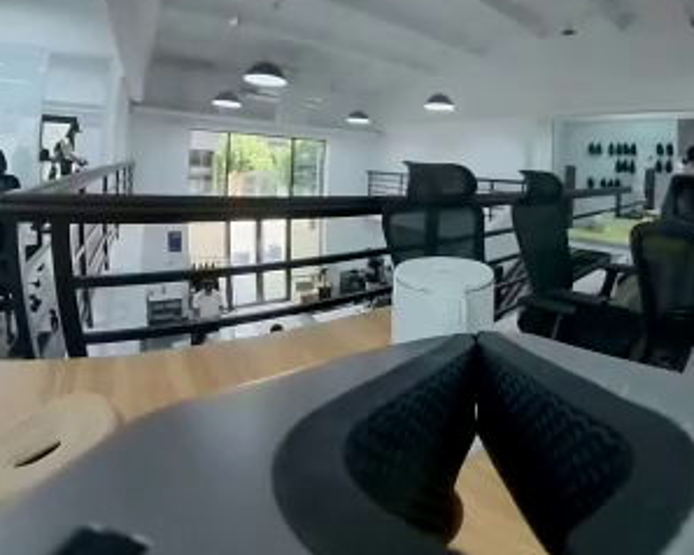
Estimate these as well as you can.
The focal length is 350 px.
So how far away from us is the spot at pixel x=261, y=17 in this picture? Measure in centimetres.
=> The camera is 450.7 cm from the spot at pixel x=261, y=17.
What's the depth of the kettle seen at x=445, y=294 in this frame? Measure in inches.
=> It's about 15.9 in away.
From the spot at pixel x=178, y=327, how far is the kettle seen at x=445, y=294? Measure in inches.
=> Around 41.9 in.
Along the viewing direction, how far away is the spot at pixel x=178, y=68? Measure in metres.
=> The camera is 5.982 m from the spot at pixel x=178, y=68.
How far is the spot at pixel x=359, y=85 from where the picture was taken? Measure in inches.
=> Close to 247.2 in.
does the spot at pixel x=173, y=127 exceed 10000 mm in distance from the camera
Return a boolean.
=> false
